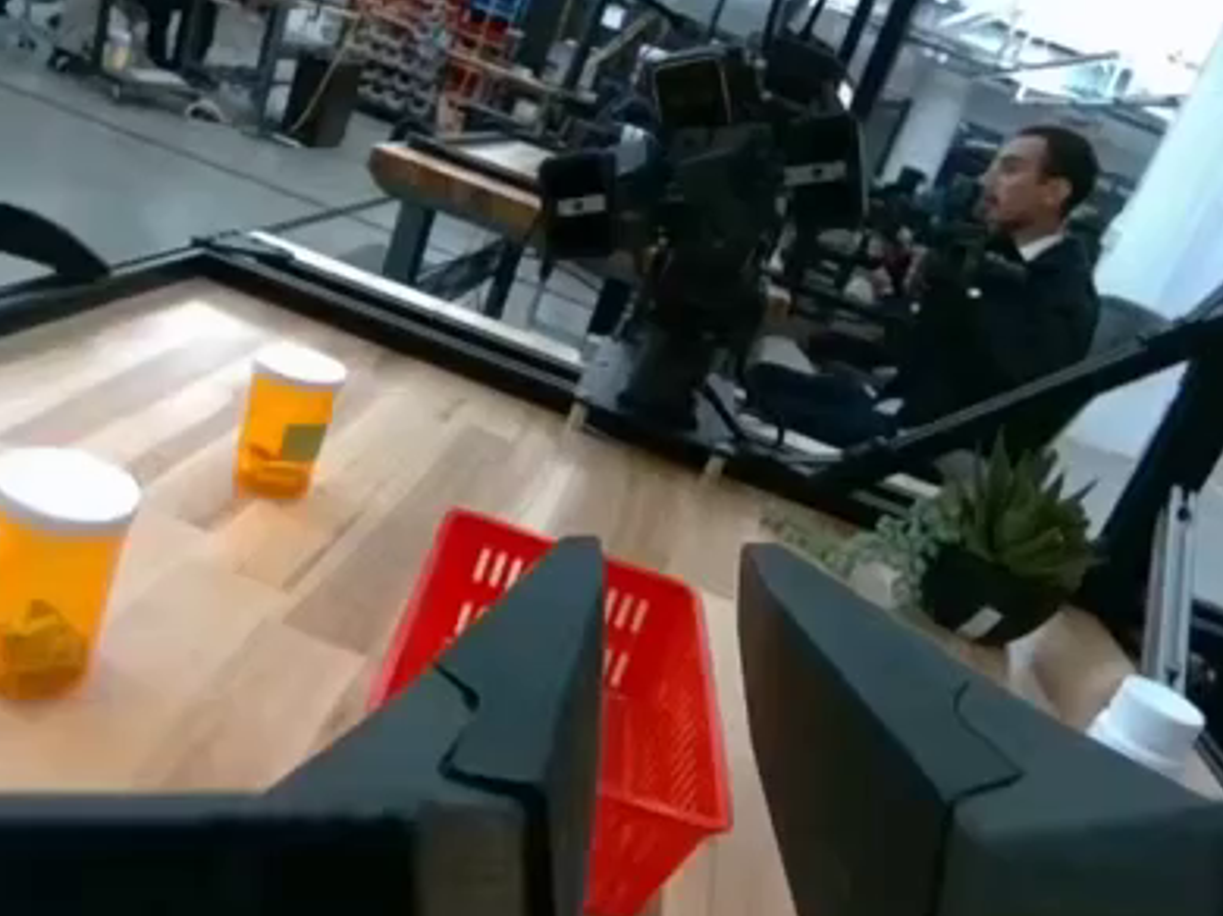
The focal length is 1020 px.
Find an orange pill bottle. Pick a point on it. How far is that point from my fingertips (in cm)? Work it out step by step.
Where the fingertips would meet: pixel (683, 597), depth ≈ 11.0 cm
Orange pill bottle: pixel (58, 516), depth ≈ 30.6 cm
Forward = object depth - fingertip depth = 30.6 - 11.0 = 19.6 cm
Right of the fingertips ≈ -17.1 cm
Down from the fingertips ≈ 1.0 cm
Total distance = sqrt(forward^2 + right^2 + down^2) = sqrt(19.6^2 + (-17.1)^2 + 1.0^2) = 26.0 cm
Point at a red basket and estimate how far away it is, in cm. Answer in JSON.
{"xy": [663, 773], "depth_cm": 36.6}
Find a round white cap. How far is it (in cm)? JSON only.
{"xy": [293, 362], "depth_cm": 49.4}
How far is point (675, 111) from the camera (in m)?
0.596
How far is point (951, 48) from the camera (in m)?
4.011
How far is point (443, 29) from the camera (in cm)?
402.7
